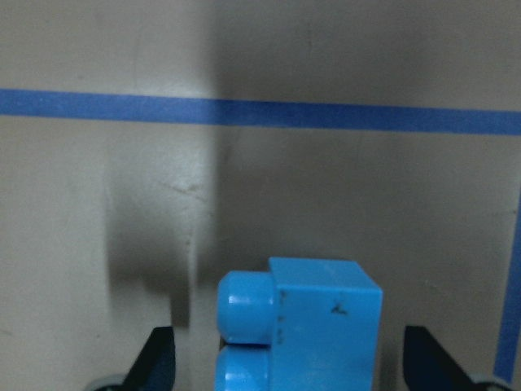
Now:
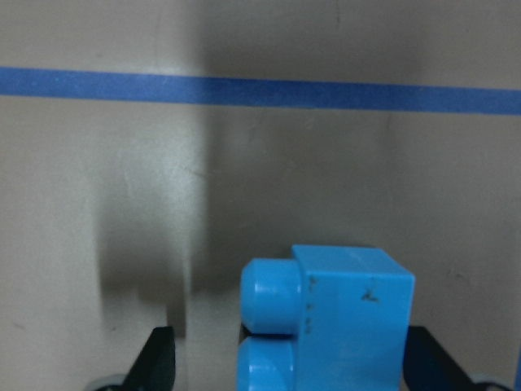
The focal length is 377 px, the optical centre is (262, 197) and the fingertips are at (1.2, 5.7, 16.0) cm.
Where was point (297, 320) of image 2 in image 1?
[270, 331]
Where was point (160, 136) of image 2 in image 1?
[140, 153]
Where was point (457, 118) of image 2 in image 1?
[427, 137]
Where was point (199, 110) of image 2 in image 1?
[177, 128]
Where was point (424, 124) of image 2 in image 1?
[395, 143]
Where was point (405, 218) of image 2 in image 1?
[379, 232]
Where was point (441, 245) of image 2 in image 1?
[414, 258]
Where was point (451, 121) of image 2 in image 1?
[421, 140]
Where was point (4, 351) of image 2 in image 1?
out of view
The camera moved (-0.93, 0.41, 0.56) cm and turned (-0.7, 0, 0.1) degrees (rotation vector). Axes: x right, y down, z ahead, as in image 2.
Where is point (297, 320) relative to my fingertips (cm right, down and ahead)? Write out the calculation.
In image 1: (270, 331)
Lens distortion: small
With the camera's turn undone = (270, 331) rotated by (0.7, 0, -0.1) degrees = (270, 326)
Disparity in x = 270 - 297 = -27 px
Pixels from centre = 270 - 262 = 8 px
Depth = (focal length * move right - pixels from centre * move ahead) / disparity = (377 * (-0.93) - 8 * 0.56) / (-27) = (-350.61 - 4.48) / (-27) = -355.09 / (-27) = 13.2 cm
Right of the camera = (x - centre x) * depth / focal length = (297 - 262) * 13.2 / 377 = 1.2 cm
Down from the camera = (y - centre y) * depth / focal length = (320 - 197) * 13.2 / 377 = 4.3 cm
Offset = (right, down, depth) - fingertips = (1.2, 4.3, 13.2) - (1.2, 5.7, 16.0) = (0.0, -1.4, -2.8) cm
If I closed now, would that point be between the fingertips? maybe
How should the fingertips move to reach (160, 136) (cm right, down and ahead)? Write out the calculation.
In image 1: (140, 153)
Lens distortion: small
With the camera's turn undone = (140, 153) rotated by (0.7, 0, -0.1) degrees = (140, 149)
Disparity in x = 140 - 160 = -20 px
Pixels from centre = 140 - 262 = -122 px
Depth = (focal length * move right - pixels from centre * move ahead) / disparity = (377 * (-0.93) - (-122) * 0.56) / (-20) = (-350.61 - (-68.32)) / (-20) = -282.29 / (-20) = 14.1 cm
Right of the camera = (x - centre x) * depth / focal length = (160 - 262) * 14.1 / 377 = -3.8 cm
Down from the camera = (y - centre y) * depth / focal length = (136 - 197) * 14.1 / 377 = -2.3 cm
Offset = (right, down, depth) - fingertips = (-3.8, -2.3, 14.1) - (1.2, 5.7, 16.0) = (-5.0, -8.0, -1.9) cm
If I closed now, would that point be between the fingertips? no
